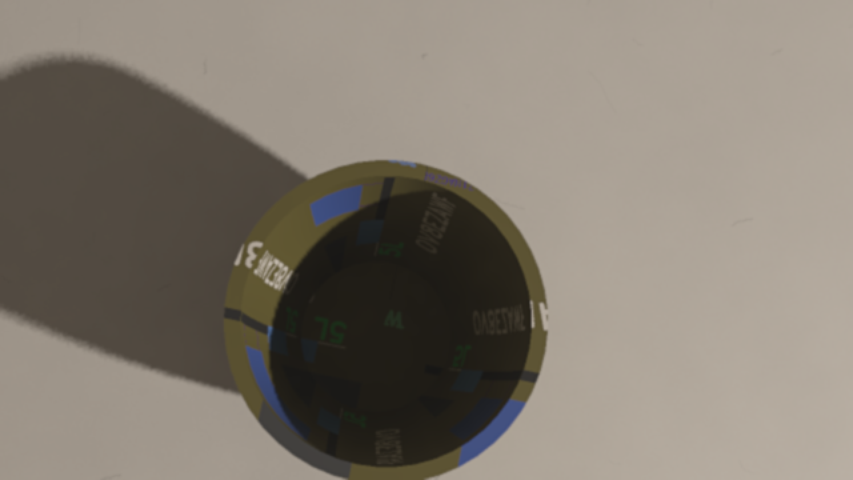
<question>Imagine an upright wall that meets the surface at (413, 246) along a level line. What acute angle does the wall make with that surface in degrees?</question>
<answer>16</answer>
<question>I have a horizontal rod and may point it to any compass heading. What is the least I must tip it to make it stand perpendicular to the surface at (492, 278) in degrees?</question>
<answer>9</answer>
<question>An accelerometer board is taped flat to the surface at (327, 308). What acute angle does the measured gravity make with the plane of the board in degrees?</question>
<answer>90</answer>
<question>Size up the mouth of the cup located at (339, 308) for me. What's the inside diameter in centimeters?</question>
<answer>6.3</answer>
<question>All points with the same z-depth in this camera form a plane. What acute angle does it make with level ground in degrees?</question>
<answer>10</answer>
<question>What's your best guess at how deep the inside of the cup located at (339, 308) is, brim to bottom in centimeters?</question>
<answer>6.2</answer>
